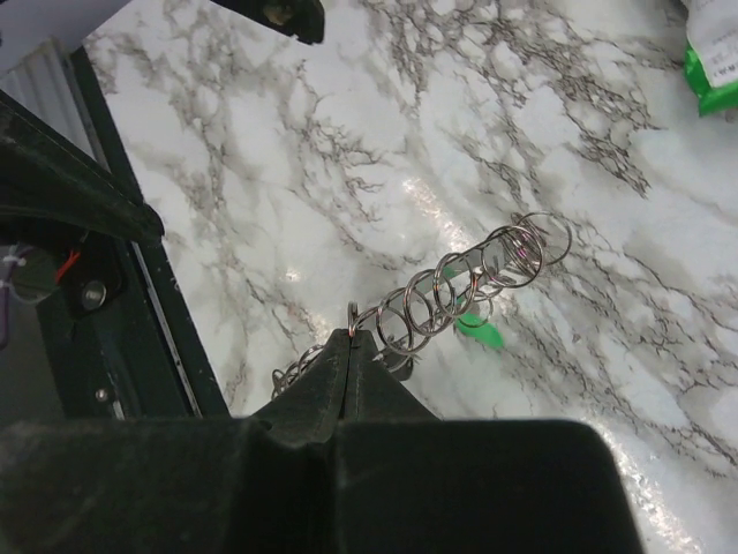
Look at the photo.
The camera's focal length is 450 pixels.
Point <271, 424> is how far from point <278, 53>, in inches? ~19.0 inches
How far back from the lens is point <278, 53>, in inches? ~18.6 inches
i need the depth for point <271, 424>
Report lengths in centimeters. ~7.5 centimeters
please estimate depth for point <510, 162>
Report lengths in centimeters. ~37.2 centimeters
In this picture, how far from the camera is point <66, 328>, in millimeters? ~465 millimeters
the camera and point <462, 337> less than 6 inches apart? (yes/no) No
